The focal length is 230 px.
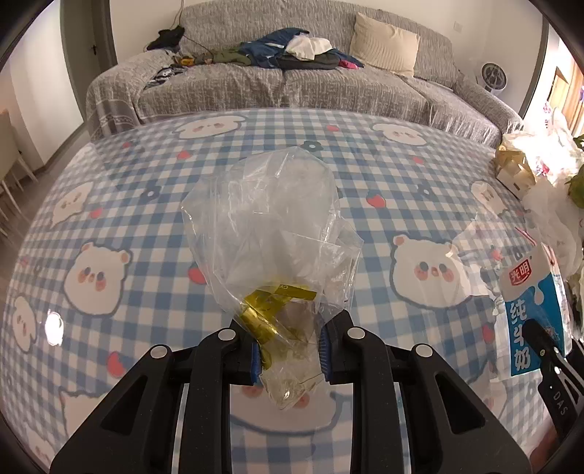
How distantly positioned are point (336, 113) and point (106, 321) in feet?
1.488

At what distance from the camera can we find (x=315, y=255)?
7.7 cm

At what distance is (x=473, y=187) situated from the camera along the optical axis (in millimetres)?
275

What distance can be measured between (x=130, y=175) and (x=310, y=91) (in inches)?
29.10

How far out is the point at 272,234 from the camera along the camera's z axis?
7.6 centimetres

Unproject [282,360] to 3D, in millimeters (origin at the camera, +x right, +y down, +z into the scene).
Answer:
(-3, 50, 83)

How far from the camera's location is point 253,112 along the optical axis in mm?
348

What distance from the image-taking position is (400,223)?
217 millimetres

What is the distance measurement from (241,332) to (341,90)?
921 millimetres

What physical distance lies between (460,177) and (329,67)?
804 millimetres

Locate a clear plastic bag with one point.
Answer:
(270, 233)

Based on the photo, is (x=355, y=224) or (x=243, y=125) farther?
(x=243, y=125)

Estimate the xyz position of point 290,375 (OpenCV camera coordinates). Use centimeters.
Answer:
(0.0, 6.1, 8.8)

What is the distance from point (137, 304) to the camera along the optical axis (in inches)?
6.04

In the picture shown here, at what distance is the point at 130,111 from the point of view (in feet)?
2.155

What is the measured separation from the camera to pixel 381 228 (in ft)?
0.692

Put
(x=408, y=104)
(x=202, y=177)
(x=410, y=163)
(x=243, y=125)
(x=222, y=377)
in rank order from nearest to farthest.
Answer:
(x=222, y=377)
(x=202, y=177)
(x=410, y=163)
(x=243, y=125)
(x=408, y=104)

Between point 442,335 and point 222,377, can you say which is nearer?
point 222,377
